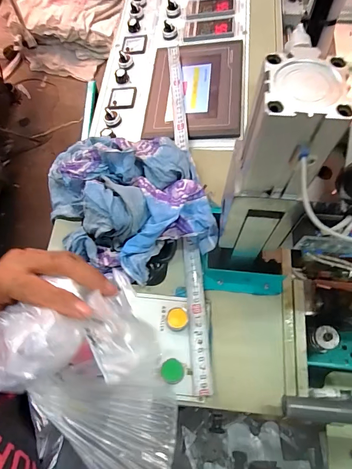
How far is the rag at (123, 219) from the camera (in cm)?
43.4
